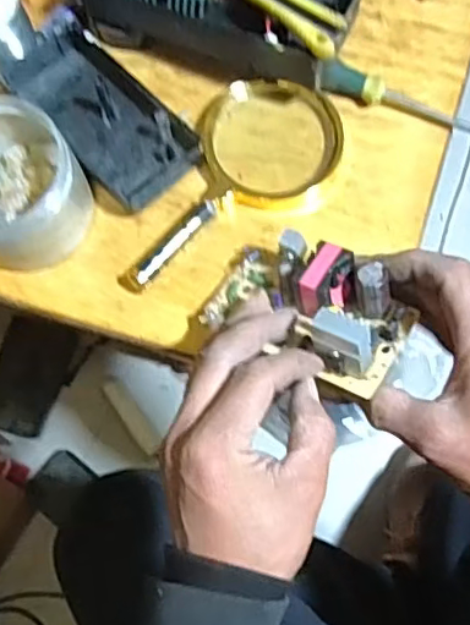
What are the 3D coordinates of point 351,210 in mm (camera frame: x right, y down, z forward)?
(76, -64, 452)

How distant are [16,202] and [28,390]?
0.60 m

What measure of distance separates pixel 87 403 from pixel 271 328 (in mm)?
651

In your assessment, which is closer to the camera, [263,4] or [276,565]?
[276,565]

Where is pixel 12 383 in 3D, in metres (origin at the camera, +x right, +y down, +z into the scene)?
(-0.298, 0.098, 0.973)

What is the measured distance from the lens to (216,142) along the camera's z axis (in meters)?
0.47

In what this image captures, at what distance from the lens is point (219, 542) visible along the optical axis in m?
0.33

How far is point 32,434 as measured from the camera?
94.9 cm

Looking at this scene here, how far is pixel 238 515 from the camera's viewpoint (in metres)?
0.33

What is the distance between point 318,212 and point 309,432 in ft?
0.54

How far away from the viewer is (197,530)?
1.091 ft

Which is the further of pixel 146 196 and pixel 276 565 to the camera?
pixel 146 196

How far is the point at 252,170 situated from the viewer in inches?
18.24

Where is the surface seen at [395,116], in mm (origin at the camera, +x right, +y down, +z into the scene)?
(107, -129, 469)

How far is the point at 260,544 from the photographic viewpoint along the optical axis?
327 mm

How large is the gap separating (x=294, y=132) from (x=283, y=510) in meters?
0.25

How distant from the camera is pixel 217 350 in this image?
1.186 feet

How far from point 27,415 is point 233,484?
72.6cm

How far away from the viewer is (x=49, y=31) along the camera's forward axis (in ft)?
1.60
